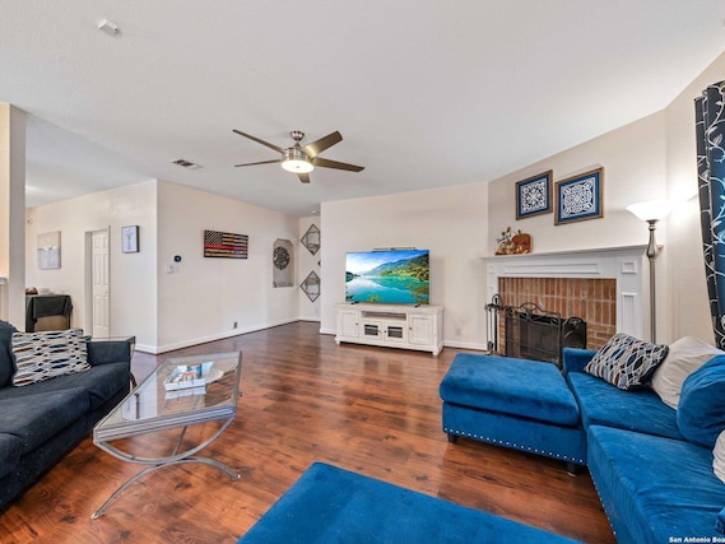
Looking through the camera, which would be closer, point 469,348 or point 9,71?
point 9,71

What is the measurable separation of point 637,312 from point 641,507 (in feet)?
6.89

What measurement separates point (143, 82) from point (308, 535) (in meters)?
2.80

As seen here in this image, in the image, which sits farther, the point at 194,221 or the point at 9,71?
the point at 194,221

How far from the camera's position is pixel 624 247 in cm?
247

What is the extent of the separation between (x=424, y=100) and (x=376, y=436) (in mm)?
2580

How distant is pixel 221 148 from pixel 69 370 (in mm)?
2366

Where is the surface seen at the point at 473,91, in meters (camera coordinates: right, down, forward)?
(0.83, -1.35, 2.15)

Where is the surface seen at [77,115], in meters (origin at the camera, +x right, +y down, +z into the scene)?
(-2.41, -1.33, 2.56)

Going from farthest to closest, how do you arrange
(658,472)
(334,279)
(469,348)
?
(334,279) → (469,348) → (658,472)

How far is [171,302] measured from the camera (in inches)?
176

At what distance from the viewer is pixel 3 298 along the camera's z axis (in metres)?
2.46

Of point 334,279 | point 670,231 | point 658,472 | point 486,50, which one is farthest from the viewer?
point 334,279

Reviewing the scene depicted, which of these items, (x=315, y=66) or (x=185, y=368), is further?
(x=185, y=368)

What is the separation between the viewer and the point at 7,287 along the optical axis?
2456 mm

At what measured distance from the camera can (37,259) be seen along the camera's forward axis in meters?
5.86

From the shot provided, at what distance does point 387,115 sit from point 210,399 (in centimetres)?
251

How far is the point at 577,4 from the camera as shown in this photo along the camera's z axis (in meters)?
1.44

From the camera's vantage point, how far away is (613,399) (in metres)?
1.68

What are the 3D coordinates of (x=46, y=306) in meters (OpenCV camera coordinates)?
(-5.29, 0.57, 5.08)

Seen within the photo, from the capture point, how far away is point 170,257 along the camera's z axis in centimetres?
445

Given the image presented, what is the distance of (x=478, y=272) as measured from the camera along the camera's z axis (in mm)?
4390

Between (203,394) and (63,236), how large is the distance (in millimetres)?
5740
